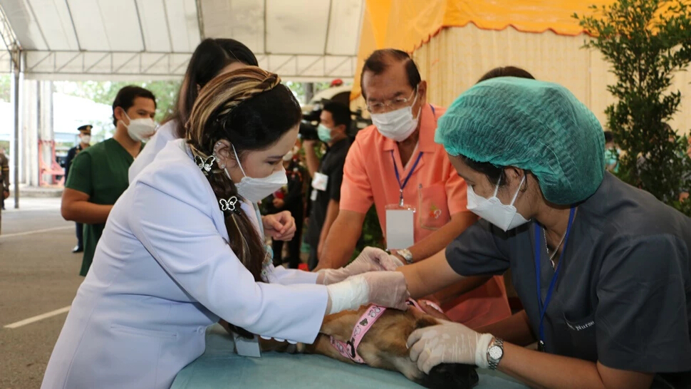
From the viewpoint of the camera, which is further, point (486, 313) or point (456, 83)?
point (456, 83)

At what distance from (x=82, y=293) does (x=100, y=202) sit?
6.42 feet

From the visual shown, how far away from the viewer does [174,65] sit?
10938 mm

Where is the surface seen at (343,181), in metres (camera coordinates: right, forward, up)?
(-0.01, 2.91, 0.07)

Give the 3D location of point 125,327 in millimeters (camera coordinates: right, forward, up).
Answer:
(-525, 1368, -316)

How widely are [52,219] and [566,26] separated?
419 inches

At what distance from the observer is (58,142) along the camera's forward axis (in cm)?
1523

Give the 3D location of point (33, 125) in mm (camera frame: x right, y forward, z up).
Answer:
(-5408, 9945, 1190)

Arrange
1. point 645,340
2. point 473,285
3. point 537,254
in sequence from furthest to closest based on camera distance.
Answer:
point 473,285 > point 537,254 > point 645,340

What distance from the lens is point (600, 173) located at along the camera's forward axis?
4.46 feet

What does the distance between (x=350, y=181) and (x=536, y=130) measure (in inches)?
62.1

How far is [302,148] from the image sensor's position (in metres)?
7.73

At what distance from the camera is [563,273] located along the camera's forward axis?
150cm

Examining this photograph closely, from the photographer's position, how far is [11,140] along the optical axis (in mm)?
6328

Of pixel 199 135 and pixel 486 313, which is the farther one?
pixel 486 313

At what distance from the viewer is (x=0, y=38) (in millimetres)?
4293

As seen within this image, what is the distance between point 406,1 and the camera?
5.43m

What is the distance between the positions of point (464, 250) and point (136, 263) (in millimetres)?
1014

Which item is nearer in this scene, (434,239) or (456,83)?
(434,239)

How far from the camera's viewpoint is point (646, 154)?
298cm

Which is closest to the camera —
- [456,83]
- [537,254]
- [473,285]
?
[537,254]

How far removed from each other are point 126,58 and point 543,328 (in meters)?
10.5

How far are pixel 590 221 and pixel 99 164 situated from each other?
2.72 meters
